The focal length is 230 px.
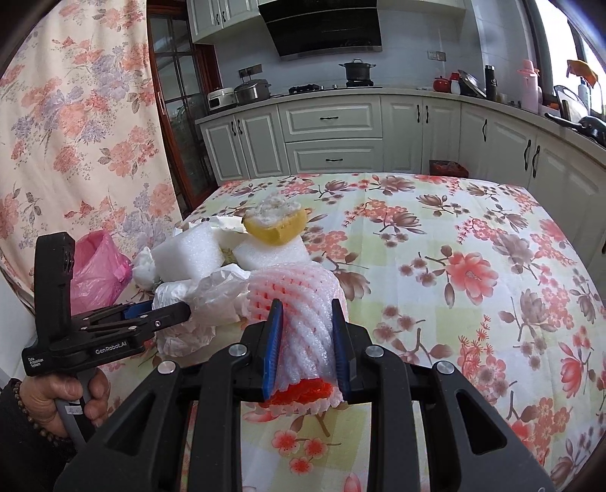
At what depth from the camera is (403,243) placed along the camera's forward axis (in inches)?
11.75

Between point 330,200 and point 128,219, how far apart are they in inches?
24.35

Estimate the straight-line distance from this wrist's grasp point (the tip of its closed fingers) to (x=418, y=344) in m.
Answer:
0.131

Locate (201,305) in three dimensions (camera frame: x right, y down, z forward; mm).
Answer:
(-91, 49, 189)

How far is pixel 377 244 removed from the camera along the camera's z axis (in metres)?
0.305

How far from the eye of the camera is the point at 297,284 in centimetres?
12.2

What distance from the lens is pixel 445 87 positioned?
1139mm

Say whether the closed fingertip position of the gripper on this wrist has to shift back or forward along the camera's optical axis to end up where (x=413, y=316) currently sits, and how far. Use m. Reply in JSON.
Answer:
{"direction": "forward", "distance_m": 0.083}

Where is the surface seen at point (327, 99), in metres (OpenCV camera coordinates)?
(0.160, -1.054, 1.383)

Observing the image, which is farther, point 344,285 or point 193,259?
point 344,285

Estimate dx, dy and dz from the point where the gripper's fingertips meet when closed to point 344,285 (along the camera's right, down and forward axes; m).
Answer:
(0.045, 0.004, 0.131)

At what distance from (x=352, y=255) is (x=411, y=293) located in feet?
0.306

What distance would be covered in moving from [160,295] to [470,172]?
1.675 m

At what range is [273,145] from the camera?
67.44 inches

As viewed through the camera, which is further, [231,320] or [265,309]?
[231,320]

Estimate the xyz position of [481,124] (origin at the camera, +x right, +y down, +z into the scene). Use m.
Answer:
(1.003, -0.711, 0.891)

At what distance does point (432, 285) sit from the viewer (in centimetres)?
23.7

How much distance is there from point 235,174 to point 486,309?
211.0 centimetres

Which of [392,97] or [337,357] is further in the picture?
[392,97]

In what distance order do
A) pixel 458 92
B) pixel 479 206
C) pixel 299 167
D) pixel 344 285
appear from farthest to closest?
pixel 299 167, pixel 458 92, pixel 479 206, pixel 344 285

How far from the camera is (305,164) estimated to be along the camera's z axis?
176.5cm

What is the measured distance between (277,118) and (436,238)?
164.5 centimetres

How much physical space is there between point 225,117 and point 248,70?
27.67 inches

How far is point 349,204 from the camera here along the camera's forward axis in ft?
1.311

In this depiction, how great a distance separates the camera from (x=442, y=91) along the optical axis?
3.827 feet

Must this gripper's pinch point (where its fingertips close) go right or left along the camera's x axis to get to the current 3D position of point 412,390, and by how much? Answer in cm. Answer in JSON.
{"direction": "right", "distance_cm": 3.5}

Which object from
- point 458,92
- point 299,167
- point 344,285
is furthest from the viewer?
point 299,167
